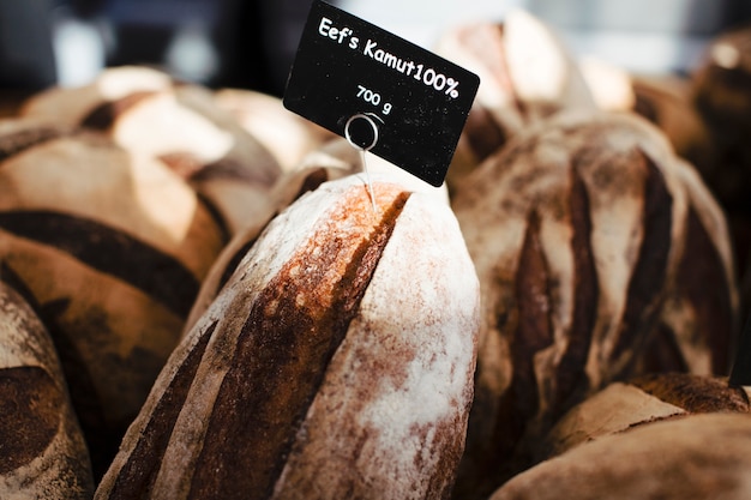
Q1. Depth estimate for the metal tag stake near (364, 149), please. Reply in plain English.
A1. The depth is 20.4 inches.

Q2. need distance the round bread loaf near (170, 133) to the metal tag stake near (364, 149)
Reply in plain English.
A2. Somewhere around 9.4 inches.

Q3. Work out which of the round bread loaf near (170, 133) and the flour-dusted bread near (290, 192) is closer to the camera. Reply in plain English.
A3. That would be the flour-dusted bread.

